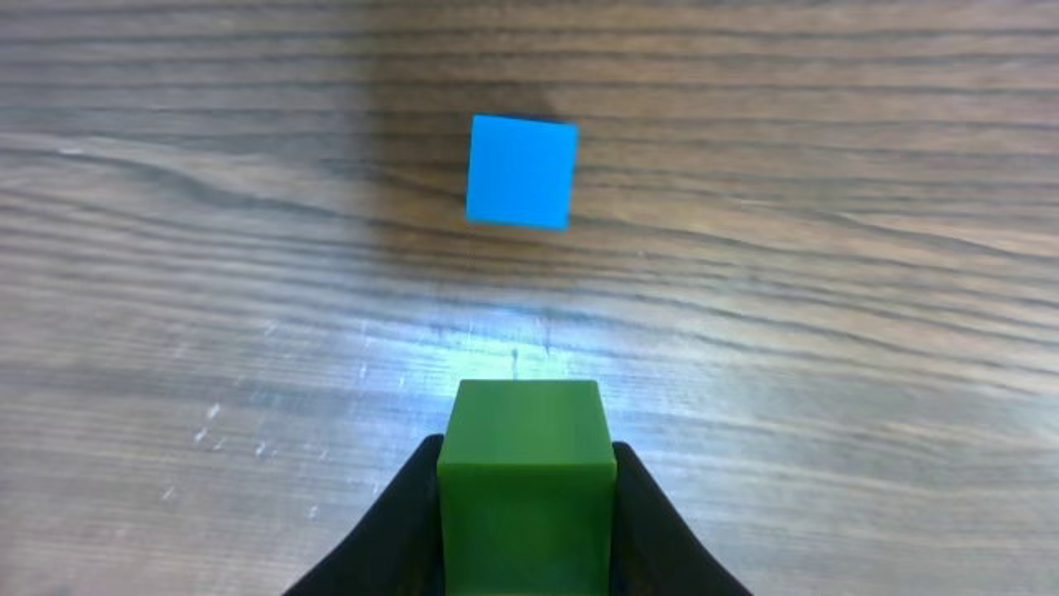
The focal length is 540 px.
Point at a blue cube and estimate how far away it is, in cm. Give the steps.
Location: (522, 169)
Endpoints: (516, 225), (525, 117)
Span in the image = √((525 − 516)² + (225 − 117)²) = 108 px
Physical span ≈ 2.7 cm
Distance from the camera = focal length × physical span / span in the image = 540 × 2.7 / 108 = 13.5 cm
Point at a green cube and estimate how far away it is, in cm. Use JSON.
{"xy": [528, 472], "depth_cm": 7.8}
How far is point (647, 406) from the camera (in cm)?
18.3
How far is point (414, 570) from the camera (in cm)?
6.4
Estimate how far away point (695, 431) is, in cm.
18.6
